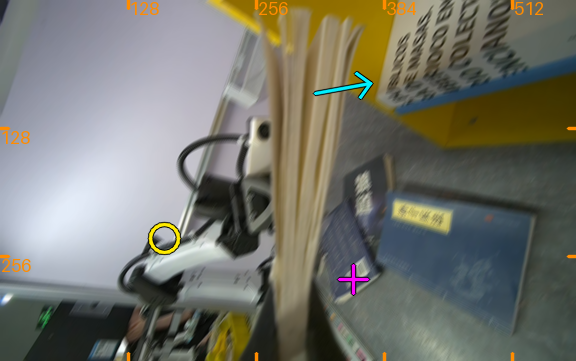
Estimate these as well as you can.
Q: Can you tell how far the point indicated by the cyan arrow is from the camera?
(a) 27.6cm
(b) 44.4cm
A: a
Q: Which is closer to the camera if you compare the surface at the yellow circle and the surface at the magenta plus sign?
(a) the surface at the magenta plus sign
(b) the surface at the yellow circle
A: a
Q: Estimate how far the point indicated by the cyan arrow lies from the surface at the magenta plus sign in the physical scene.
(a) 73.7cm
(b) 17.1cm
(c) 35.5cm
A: c
